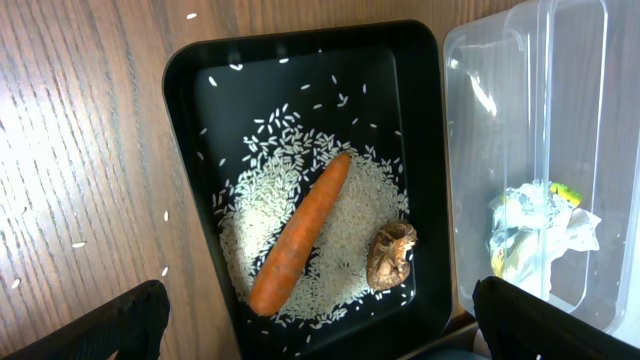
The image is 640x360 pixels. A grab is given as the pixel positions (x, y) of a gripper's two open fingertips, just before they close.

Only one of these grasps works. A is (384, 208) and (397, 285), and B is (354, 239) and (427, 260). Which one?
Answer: A

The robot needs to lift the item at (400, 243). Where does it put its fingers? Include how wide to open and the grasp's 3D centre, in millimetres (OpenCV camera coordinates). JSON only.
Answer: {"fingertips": [[373, 297], [397, 204]], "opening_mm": 89, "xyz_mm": [56, 64, 292]}

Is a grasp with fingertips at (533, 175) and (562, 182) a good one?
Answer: Yes

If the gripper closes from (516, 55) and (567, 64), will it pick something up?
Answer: No

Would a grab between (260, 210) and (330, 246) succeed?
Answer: Yes

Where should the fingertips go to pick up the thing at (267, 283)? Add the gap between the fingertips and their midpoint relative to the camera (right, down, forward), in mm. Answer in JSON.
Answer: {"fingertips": [[271, 215], [322, 237]], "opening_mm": 48, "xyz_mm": [-19, 36, 253]}

